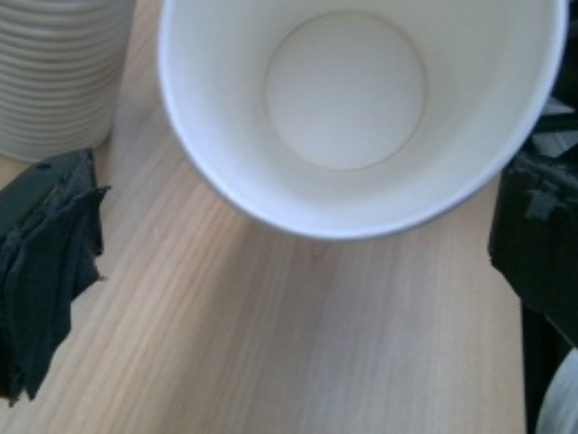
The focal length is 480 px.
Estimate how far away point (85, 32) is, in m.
0.17
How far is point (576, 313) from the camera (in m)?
0.08
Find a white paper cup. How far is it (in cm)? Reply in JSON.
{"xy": [364, 29], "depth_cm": 13.9}
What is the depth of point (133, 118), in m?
0.26
